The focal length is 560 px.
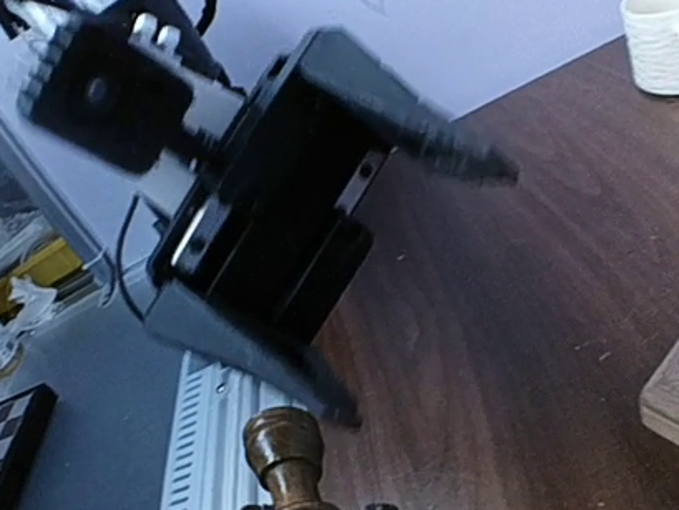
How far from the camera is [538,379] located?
329 mm

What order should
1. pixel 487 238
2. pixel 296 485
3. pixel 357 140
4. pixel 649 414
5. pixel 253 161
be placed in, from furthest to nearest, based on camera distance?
pixel 487 238 > pixel 649 414 > pixel 357 140 > pixel 253 161 > pixel 296 485

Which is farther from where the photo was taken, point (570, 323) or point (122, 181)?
point (122, 181)

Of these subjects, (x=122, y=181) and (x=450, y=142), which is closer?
(x=450, y=142)

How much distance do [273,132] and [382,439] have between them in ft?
0.781

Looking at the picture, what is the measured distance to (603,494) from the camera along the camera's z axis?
25.1 centimetres

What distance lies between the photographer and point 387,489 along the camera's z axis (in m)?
0.320

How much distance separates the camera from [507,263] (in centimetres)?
42.2

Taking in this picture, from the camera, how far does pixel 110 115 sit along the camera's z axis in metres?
0.148

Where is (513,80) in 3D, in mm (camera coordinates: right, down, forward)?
(228, -224, 686)

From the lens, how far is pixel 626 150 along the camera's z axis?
1.462 feet

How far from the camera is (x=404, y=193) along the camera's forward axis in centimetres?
57.3

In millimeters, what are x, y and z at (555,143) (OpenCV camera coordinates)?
(208, -105, 508)

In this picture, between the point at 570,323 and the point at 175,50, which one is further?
the point at 570,323

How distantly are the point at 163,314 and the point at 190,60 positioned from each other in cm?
11.7

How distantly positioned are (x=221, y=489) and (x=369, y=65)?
1.059 feet

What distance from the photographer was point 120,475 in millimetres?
436

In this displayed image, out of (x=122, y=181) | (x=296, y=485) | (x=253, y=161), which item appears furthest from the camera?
(x=122, y=181)

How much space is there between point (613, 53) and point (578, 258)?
34.1cm

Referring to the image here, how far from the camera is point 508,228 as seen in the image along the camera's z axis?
452 mm

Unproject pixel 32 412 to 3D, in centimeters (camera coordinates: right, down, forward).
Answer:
(-33.6, 17.8, 54.2)

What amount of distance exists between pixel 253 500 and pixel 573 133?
0.427 metres

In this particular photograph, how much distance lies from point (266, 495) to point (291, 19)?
51.5cm
